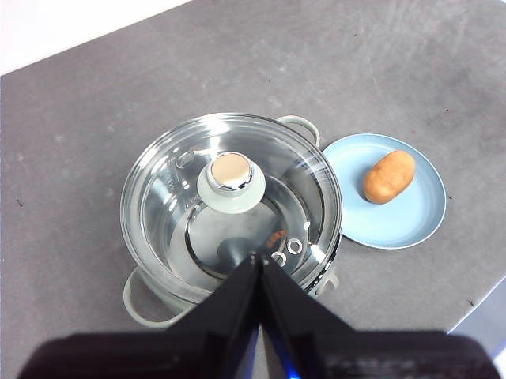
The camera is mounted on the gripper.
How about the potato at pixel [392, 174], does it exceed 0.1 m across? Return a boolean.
False
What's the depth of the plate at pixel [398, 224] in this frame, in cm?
53 cm
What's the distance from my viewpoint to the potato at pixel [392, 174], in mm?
514 mm
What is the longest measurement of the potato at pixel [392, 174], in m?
0.09 m
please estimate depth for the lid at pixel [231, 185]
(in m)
0.35 m
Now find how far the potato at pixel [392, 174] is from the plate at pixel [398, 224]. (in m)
0.08 m
